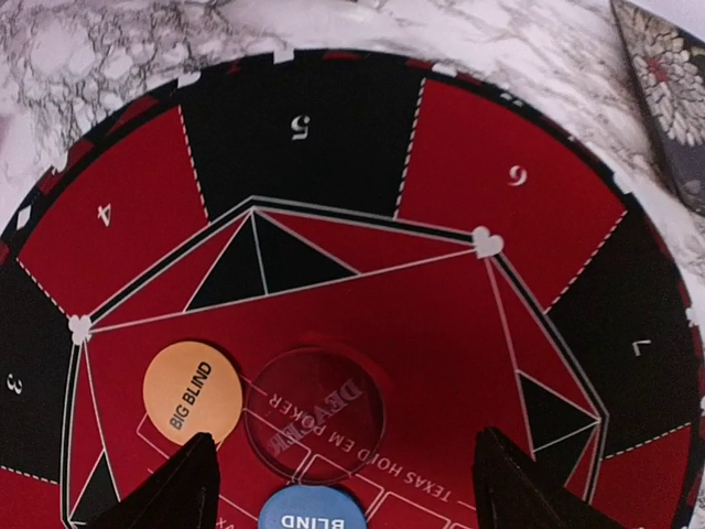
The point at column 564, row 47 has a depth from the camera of 211 mm.
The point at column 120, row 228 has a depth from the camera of 174 mm.
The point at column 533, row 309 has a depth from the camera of 167 mm.
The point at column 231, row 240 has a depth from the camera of 173 mm.
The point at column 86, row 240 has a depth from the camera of 173 mm.
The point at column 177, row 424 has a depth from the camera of 151 mm.
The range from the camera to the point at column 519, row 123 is 191 mm.
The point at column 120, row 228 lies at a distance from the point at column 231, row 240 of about 64 mm.
